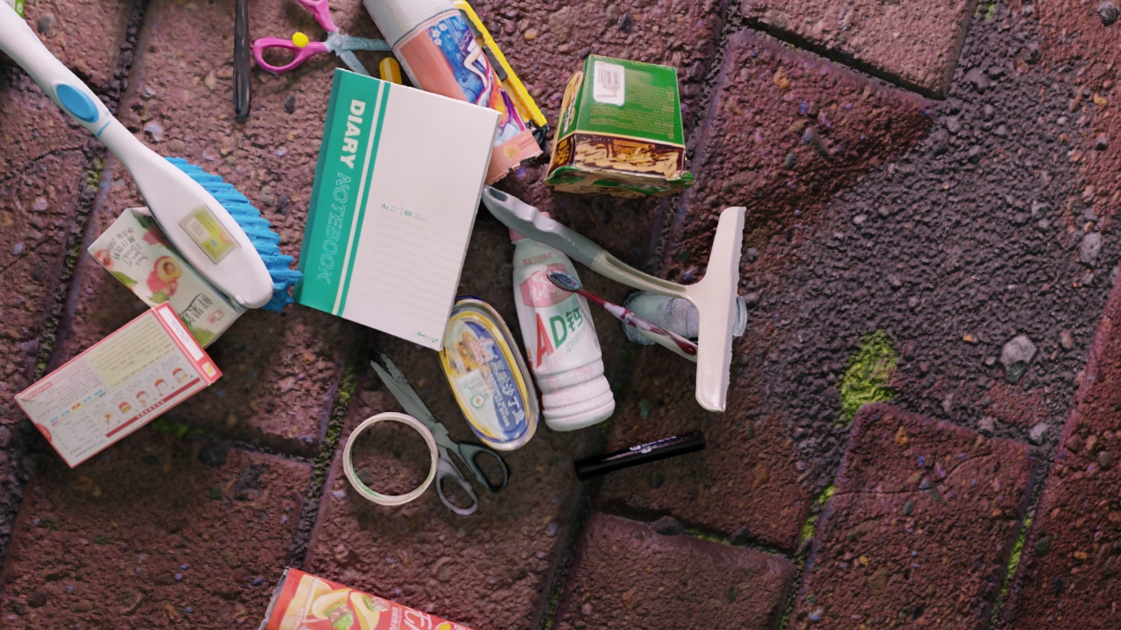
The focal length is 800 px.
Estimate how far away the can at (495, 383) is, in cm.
74.0
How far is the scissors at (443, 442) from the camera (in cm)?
75.9
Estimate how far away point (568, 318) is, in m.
0.706
